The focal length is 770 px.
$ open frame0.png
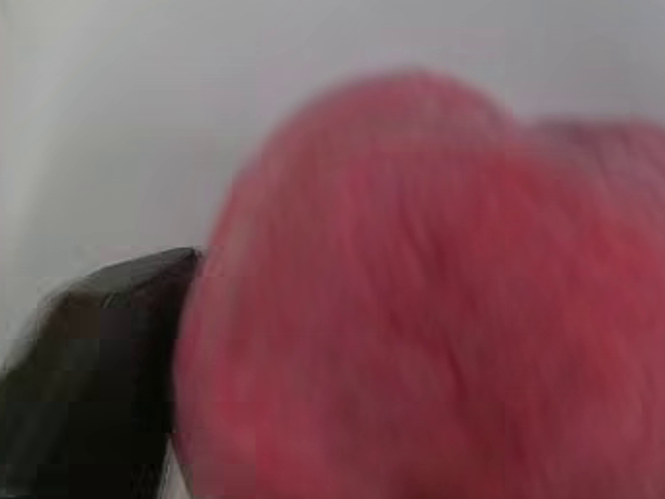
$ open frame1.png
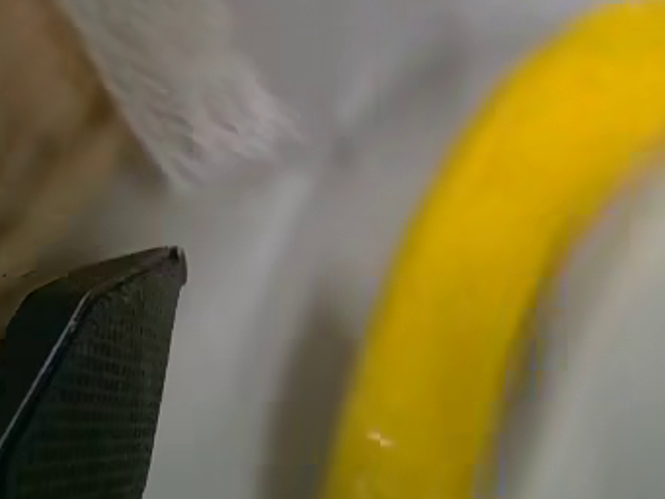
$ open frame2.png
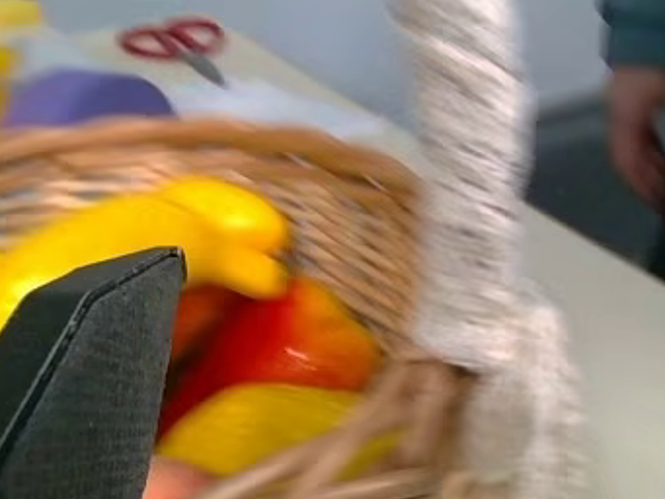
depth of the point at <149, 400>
~9.2 cm
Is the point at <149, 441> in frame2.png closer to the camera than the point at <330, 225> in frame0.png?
no
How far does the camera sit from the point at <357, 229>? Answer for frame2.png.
~25.5 cm
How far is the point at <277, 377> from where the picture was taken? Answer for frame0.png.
~6.7 cm
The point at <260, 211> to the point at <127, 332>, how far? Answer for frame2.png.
~15.2 cm
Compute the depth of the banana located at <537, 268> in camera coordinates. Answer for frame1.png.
~12.3 cm
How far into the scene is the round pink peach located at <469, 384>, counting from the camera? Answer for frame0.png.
~6.3 cm
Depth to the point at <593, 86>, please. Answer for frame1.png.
~13.0 cm
